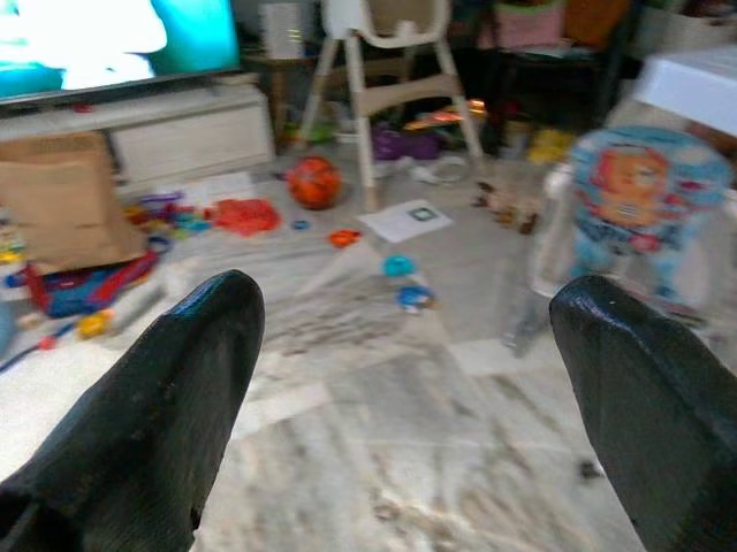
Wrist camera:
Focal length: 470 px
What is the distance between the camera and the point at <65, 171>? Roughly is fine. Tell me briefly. It's about 1110 millimeters away.
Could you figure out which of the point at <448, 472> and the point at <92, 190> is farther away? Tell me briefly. My answer is the point at <92, 190>.
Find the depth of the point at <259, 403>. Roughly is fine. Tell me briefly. Its depth is about 982 millimeters.
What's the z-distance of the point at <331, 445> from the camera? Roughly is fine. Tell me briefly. Its depth is about 907 millimeters.
